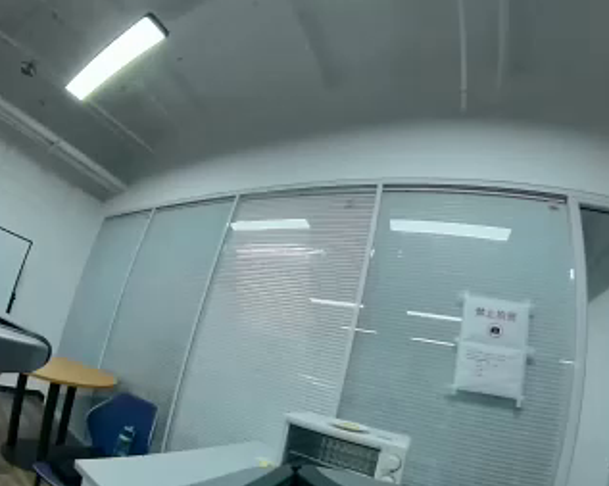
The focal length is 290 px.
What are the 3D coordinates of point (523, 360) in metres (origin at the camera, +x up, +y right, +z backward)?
(-0.447, 0.963, -1.011)

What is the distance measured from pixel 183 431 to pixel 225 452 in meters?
0.70

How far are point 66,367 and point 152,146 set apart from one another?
2838mm

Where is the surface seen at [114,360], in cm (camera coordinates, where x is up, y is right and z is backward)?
(-90.0, -162.6, -203.3)

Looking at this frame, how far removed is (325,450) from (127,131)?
11.456ft

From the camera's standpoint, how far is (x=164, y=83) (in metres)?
2.89

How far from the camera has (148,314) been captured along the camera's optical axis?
2085 mm

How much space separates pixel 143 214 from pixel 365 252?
238.5 cm

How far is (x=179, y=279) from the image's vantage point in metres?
2.11

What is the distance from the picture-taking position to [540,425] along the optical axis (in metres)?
0.85

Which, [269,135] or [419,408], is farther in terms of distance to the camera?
[269,135]

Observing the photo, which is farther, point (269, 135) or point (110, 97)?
point (110, 97)

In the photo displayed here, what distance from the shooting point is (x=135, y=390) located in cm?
177.9

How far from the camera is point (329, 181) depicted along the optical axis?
1.94 metres

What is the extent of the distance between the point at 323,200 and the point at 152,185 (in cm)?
211.4

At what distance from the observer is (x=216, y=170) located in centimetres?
259.3

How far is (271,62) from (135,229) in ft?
6.70

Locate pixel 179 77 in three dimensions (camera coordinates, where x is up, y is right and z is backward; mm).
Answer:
(1750, -1233, -2828)

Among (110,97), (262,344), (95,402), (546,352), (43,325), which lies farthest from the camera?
(110,97)

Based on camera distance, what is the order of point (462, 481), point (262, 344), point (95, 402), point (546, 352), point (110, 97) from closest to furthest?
point (462, 481) → point (546, 352) → point (262, 344) → point (95, 402) → point (110, 97)

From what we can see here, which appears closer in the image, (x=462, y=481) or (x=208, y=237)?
(x=462, y=481)

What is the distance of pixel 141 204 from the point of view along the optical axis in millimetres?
2960

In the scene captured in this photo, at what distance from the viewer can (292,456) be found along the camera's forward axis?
0.78 meters
